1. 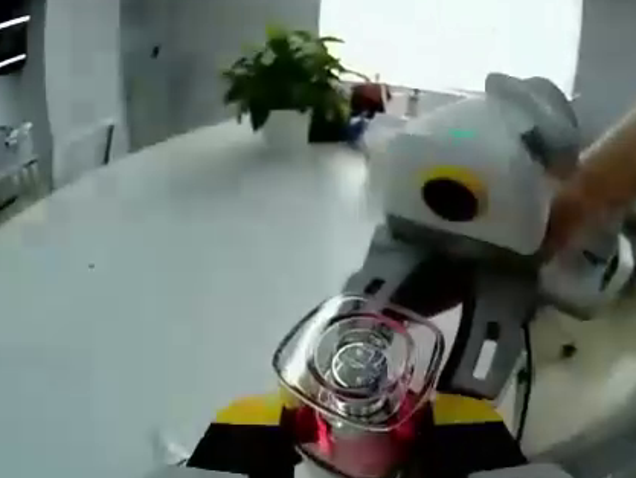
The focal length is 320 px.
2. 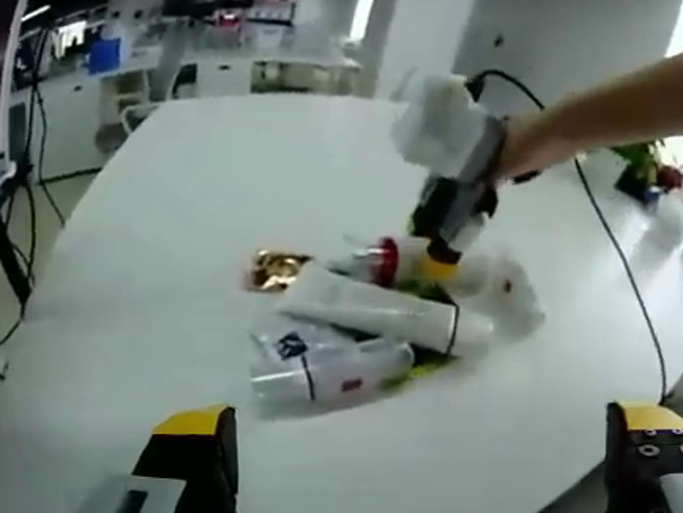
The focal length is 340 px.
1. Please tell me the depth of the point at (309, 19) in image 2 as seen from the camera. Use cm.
around 442.7 centimeters
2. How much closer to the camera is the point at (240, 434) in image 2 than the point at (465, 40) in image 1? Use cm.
141.0 centimeters
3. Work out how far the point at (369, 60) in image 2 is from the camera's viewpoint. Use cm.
around 258.7 centimeters
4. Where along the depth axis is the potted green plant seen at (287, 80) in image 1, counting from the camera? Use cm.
around 76.7 centimeters
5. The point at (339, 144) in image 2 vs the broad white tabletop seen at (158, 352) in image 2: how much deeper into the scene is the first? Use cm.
around 42.6 centimeters
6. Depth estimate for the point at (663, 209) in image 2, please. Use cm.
around 54.3 centimeters
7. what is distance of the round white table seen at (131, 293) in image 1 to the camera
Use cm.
around 38.7 centimeters
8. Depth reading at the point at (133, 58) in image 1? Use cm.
around 248.5 centimeters
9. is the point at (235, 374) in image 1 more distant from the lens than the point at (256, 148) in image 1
nope
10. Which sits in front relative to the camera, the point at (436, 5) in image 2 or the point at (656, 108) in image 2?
the point at (656, 108) in image 2
